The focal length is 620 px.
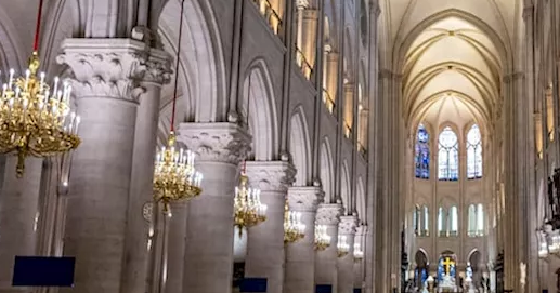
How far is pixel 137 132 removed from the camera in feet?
31.6

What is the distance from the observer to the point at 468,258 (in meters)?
52.9

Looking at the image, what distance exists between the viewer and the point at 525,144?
29146 mm

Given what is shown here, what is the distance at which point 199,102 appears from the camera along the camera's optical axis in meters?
12.5

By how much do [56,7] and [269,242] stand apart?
22.5 ft

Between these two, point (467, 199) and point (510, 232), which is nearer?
point (510, 232)

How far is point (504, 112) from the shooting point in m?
38.9

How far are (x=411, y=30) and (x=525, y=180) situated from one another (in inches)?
559

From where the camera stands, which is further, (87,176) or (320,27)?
(320,27)

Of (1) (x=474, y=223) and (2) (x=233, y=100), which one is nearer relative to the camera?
(2) (x=233, y=100)

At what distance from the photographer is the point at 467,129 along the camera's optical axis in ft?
186

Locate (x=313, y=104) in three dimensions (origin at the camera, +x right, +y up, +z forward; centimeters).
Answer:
(108, 123, 1899)

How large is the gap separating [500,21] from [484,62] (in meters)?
7.95

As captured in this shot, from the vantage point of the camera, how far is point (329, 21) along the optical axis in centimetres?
2221

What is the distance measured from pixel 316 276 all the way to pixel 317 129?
5293 millimetres

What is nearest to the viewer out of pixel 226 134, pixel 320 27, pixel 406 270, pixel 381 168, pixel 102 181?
pixel 102 181

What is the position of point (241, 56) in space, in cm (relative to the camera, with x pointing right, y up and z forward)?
(-64, 172, 1298)

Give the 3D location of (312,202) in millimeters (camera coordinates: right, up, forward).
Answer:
(987, -1616, 18121)

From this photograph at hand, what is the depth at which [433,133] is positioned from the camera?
5758cm

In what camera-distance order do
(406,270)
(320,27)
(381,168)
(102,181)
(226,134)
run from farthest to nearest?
1. (406,270)
2. (381,168)
3. (320,27)
4. (226,134)
5. (102,181)

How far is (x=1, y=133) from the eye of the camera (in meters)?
7.75

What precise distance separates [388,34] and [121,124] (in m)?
29.9

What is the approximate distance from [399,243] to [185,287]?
2957cm
